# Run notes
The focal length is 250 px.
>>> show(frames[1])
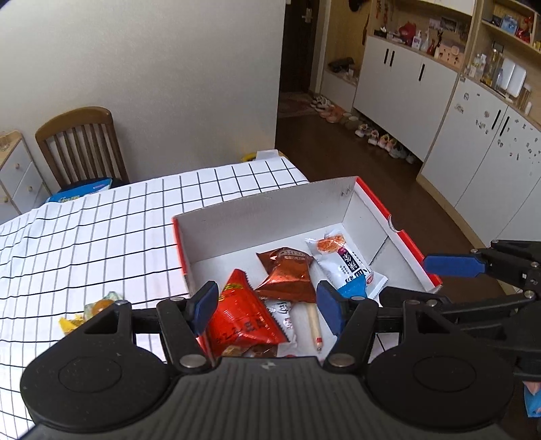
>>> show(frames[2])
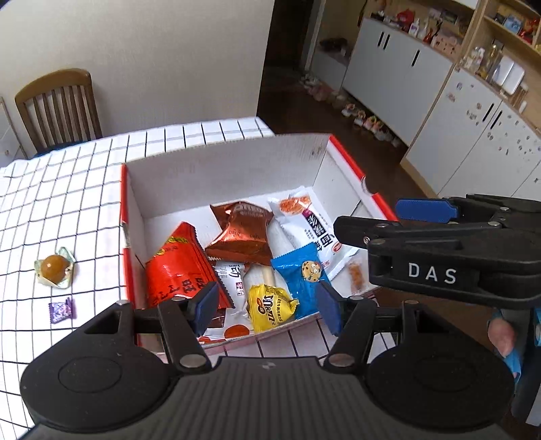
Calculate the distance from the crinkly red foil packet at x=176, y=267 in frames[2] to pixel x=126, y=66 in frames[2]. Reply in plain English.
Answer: The direct distance between the crinkly red foil packet at x=176, y=267 in frames[2] and pixel x=126, y=66 in frames[2] works out to 101 cm.
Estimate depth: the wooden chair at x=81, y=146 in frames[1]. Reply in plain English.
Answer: The scene depth at the wooden chair at x=81, y=146 in frames[1] is 86 cm.
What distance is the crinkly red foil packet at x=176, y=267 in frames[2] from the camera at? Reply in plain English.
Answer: In camera coordinates, the crinkly red foil packet at x=176, y=267 in frames[2] has a depth of 21 cm.
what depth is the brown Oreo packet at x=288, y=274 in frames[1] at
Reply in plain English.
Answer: The range from the camera to the brown Oreo packet at x=288, y=274 in frames[1] is 30 cm.
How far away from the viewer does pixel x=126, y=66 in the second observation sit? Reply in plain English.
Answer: Looking through the camera, pixel x=126, y=66 in the second observation is about 76 cm away.
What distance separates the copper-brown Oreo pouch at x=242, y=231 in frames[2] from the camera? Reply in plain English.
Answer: Measured from the camera, the copper-brown Oreo pouch at x=242, y=231 in frames[2] is 27 cm away.
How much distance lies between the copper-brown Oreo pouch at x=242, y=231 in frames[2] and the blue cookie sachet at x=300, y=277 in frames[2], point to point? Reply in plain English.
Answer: The copper-brown Oreo pouch at x=242, y=231 in frames[2] and the blue cookie sachet at x=300, y=277 in frames[2] are 8 cm apart.
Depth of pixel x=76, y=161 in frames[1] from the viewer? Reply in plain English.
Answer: Pixel x=76, y=161 in frames[1] appears at a camera distance of 90 cm.
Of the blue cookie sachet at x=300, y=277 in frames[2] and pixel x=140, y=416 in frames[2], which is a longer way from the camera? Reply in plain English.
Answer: When the blue cookie sachet at x=300, y=277 in frames[2] and pixel x=140, y=416 in frames[2] are compared by camera distance, the farther is the blue cookie sachet at x=300, y=277 in frames[2].
